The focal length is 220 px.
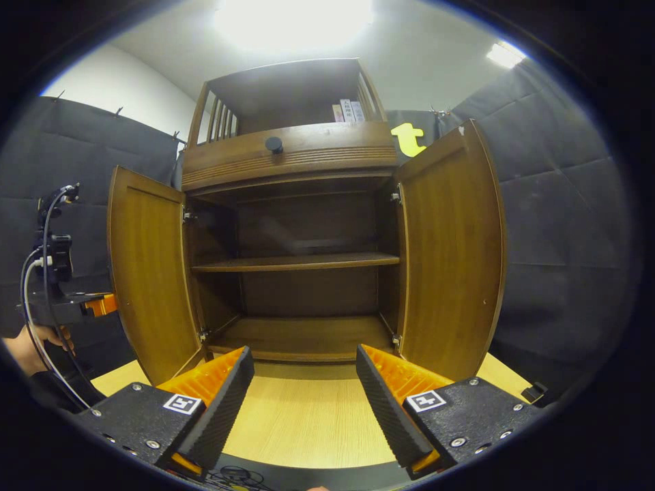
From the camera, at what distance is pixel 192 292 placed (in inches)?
18.74

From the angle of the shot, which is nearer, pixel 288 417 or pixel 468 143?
pixel 468 143

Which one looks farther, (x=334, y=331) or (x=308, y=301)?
(x=308, y=301)

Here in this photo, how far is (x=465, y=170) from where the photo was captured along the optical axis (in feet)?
0.772

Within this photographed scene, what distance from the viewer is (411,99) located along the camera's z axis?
1.223 m

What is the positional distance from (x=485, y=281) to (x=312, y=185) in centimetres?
45.9

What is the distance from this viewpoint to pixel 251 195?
598 mm

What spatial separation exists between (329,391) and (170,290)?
49.0 cm

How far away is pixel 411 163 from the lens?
38.8 centimetres

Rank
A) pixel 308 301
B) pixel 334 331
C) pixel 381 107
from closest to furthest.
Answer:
pixel 381 107, pixel 334 331, pixel 308 301

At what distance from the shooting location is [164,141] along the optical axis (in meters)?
0.970

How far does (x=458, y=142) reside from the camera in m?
0.232

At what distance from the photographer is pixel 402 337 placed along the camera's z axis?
477 millimetres

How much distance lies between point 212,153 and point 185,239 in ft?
0.885

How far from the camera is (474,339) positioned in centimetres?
22.0

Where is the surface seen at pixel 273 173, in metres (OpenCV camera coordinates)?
(-0.120, -0.190, 0.471)

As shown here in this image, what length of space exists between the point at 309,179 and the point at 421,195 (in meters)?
0.247

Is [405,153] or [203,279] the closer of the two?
[203,279]

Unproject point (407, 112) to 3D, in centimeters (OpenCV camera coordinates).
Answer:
(59.3, -105.4, 119.9)

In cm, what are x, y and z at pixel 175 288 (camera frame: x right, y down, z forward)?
(-35.4, 11.3, 41.4)

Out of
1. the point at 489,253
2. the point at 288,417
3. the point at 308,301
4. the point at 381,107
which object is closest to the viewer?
the point at 489,253

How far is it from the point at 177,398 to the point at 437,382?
0.401ft

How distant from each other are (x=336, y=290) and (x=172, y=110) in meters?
1.977
